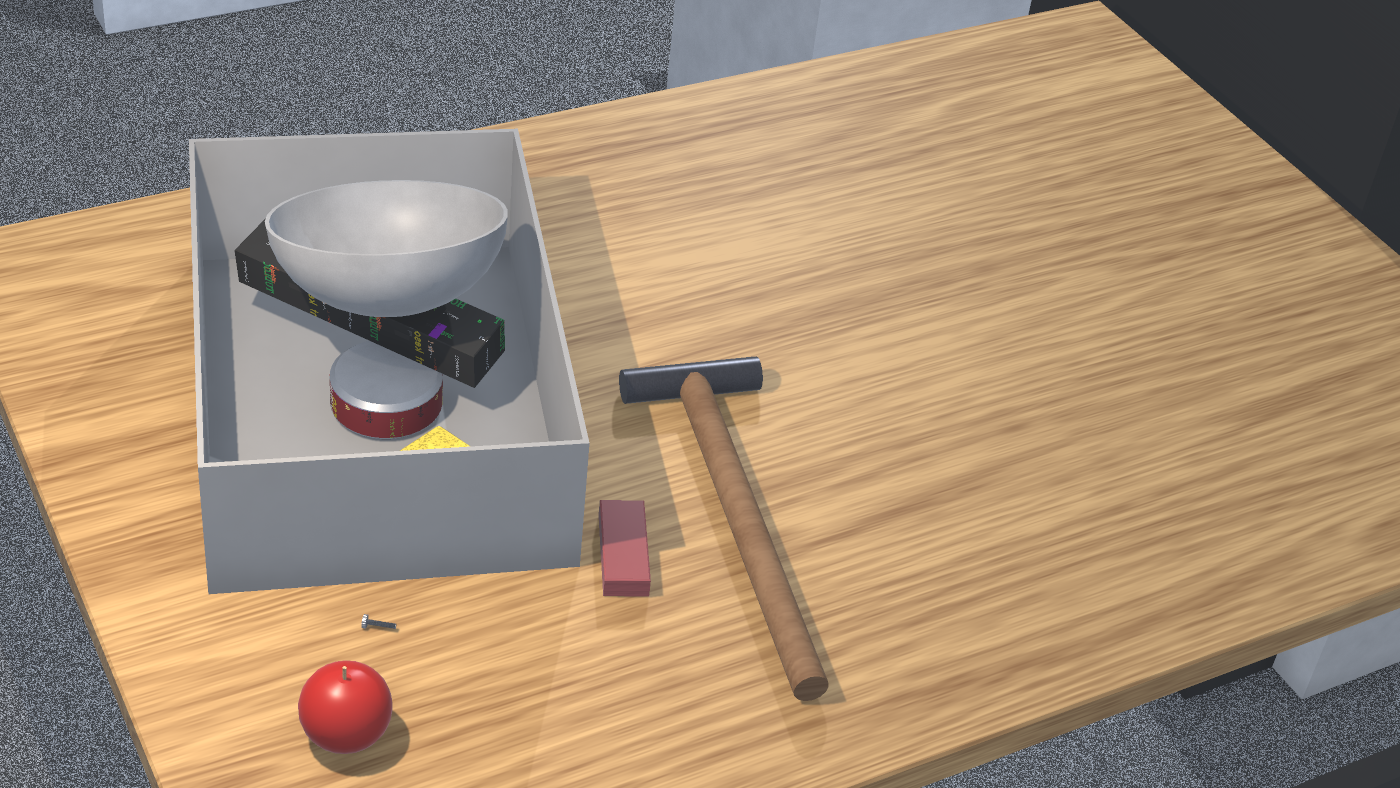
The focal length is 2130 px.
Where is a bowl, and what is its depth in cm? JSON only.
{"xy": [387, 231], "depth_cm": 164.9}
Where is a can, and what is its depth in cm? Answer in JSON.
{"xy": [383, 392], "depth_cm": 159.6}
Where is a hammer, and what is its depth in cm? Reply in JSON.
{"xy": [736, 498], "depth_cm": 156.4}
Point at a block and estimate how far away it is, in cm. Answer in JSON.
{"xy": [624, 548], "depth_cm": 152.4}
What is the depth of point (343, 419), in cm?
160.6
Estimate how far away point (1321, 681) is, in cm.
247.5
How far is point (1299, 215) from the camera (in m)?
1.954
